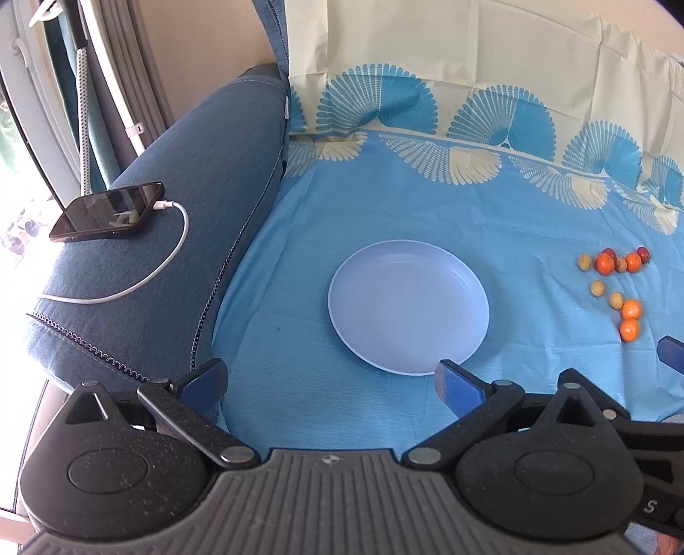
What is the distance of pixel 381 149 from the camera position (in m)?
0.594

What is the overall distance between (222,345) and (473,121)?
645mm

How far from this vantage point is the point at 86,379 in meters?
0.197

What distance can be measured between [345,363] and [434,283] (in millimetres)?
159

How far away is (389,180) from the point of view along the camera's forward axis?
0.545 m

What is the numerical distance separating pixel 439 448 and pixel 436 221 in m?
0.466

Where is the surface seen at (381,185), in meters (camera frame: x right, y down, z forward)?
(0.084, -0.178, 0.539)

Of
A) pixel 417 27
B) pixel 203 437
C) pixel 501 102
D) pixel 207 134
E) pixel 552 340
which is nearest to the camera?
pixel 203 437

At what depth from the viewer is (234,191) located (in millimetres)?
417

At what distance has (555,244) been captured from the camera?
0.445 m

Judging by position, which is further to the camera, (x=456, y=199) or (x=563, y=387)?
(x=456, y=199)

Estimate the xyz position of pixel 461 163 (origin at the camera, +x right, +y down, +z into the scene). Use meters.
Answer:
(0.257, -0.248, 0.571)

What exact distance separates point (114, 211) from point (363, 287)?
315 millimetres

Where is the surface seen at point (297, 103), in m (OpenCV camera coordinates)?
(-0.076, -0.383, 0.586)

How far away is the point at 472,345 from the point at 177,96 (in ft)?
3.456

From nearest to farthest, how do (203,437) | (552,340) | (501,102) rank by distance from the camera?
1. (203,437)
2. (552,340)
3. (501,102)

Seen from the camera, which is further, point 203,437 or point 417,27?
point 417,27

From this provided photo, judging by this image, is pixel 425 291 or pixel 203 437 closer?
pixel 203 437

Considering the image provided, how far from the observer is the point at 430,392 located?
0.321 meters

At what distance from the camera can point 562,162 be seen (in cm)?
57.3

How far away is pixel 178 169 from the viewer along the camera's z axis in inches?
13.88

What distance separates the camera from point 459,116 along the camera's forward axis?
1.879 feet

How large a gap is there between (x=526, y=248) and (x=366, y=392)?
0.345m
